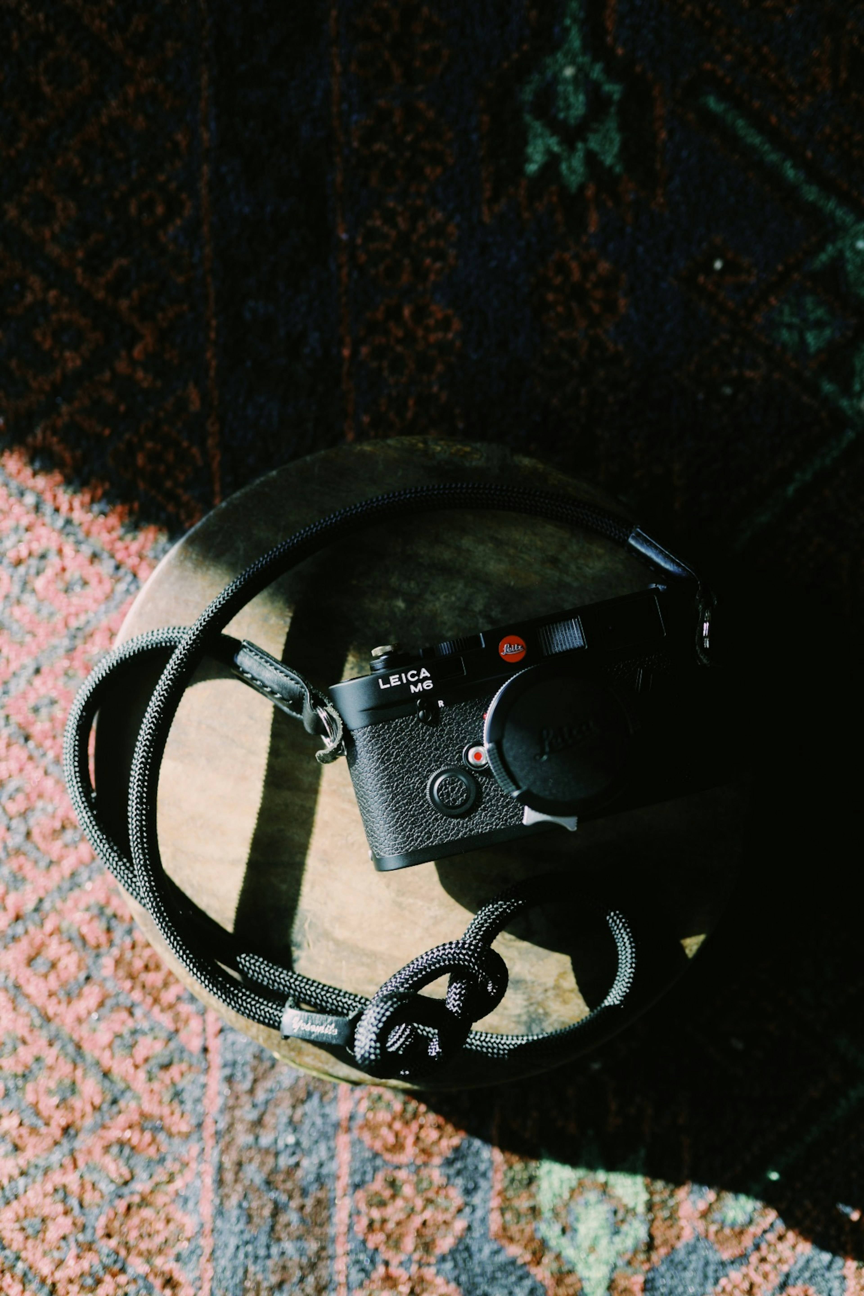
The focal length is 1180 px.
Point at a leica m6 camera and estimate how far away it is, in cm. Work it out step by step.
Pixel: (525, 727)
Edges: (354, 782), (711, 673)
Size in the image = √((711 - 354)² + (782 - 673)²) = 373 px
True size ≈ 13.5 cm
Distance from the camera = focal length × true size / size in the image = 1180 × 13.5 / 373 = 42.7 cm
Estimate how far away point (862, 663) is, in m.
0.57
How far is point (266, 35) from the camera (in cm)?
60.5
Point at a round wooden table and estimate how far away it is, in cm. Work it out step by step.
Pixel: (309, 811)
Edges: (241, 490), (557, 1024)
Size in the image = √((557 - 241)² + (1024 - 490)²) = 620 px
True size ≈ 24.6 cm
Distance from the camera = focal length × true size / size in the image = 1180 × 24.6 / 620 = 46.8 cm
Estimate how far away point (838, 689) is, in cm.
57.4
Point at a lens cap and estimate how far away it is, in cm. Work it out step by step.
Pixel: (560, 739)
Edges: (512, 678), (608, 800)
Size in the image = √((608 - 512)² + (800 - 678)²) = 155 px
True size ≈ 5.4 cm
Distance from the camera = focal length × true size / size in the image = 1180 × 5.4 / 155 = 41.1 cm
